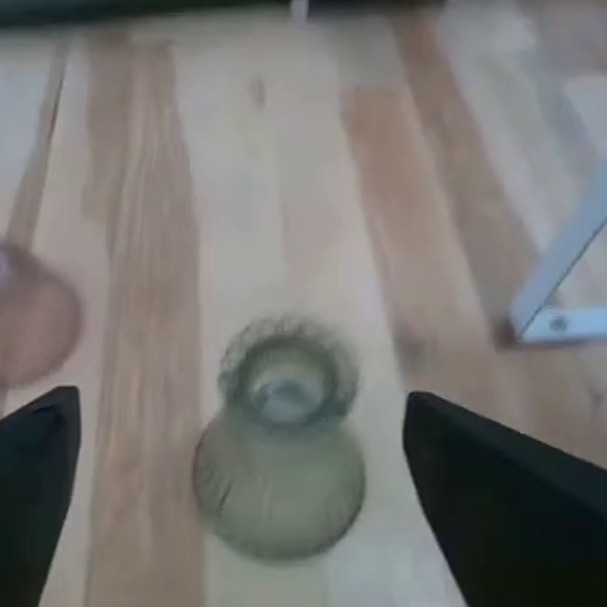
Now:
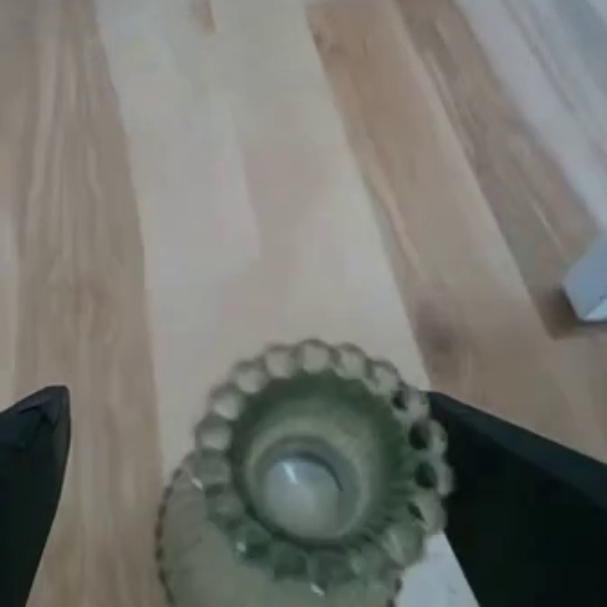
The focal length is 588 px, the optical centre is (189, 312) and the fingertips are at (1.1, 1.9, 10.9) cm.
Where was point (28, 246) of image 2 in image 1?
[116, 261]
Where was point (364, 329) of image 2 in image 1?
[355, 334]
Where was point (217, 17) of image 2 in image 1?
[267, 96]
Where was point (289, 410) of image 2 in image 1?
[274, 359]
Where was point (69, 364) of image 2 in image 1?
[141, 345]
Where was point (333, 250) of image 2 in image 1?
[339, 276]
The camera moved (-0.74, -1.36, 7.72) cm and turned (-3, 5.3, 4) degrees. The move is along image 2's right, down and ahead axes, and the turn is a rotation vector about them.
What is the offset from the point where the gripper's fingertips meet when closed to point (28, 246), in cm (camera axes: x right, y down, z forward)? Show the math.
Same point in image 1: (116, 261)
Lens distortion: small
Without the rotation = (116, 261) rotated by (3, -5.3, -4) degrees = (55, 236)
Shift in x = 55 - 28 = 27 px
Pixels from centre = 55 - 189 = -134 px
Depth = (focal length × move right - pixels from centre × move ahead) / shift = (588 × (-0.74) - (-134) × 7.72) / 27 = (-435.12 - (-1034.48)) / 27 = 599.36 / 27 = 22.2 cm
Right of the camera = (x - centre x) × depth / focal length = (28 - 189) × 22.2 / 588 = -6.1 cm
Down from the camera = (y - centre y) × depth / focal length = (246 - 312) × 22.2 / 588 = -2.5 cm
Offset = (right, down, depth) - fingertips = (-6.1, -2.5, 22.2) - (1.1, 1.9, 10.9) = (-7.2, -4.4, 11.3) cm
If I closed now, would that point be between the fingertips? no
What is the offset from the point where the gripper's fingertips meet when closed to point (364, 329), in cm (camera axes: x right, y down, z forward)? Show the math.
Same point in image 1: (355, 334)
Lens distortion: small
Without the rotation = (355, 334) rotated by (3, -5.3, -4) degrees = (298, 294)
Shift in x = 298 - 364 = -66 px
Pixels from centre = 298 - 189 = 109 px
Depth = (focal length × move right - pixels from centre × move ahead) / shift = (588 × (-0.74) - 109 × 7.72) / (-66) = (-435.12 - 841.48) / (-66) = -1276.6 / (-66) = 19.3 cm
Right of the camera = (x - centre x) × depth / focal length = (364 - 189) × 19.3 / 588 = 5.7 cm
Down from the camera = (y - centre y) × depth / focal length = (329 - 312) × 19.3 / 588 = 0.6 cm
Offset = (right, down, depth) - fingertips = (5.7, 0.6, 19.3) - (1.1, 1.9, 10.9) = (4.6, -1.3, 8.4) cm
If I closed now, would that point be between the fingertips? no
